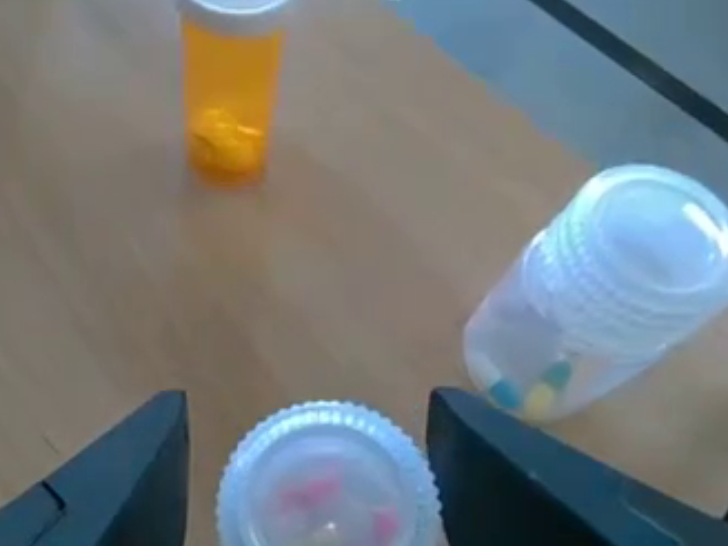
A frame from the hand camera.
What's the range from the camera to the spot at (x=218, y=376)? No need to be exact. Around 168 mm.
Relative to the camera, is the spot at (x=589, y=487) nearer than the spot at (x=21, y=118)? yes
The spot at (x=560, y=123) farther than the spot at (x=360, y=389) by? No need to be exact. My estimate is 1416 mm.
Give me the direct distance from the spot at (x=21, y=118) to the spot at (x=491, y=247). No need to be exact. Looks like 135 mm.
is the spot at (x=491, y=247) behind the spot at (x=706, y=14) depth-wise no
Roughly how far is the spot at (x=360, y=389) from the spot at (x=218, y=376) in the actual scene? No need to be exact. It comes to 34 mm.
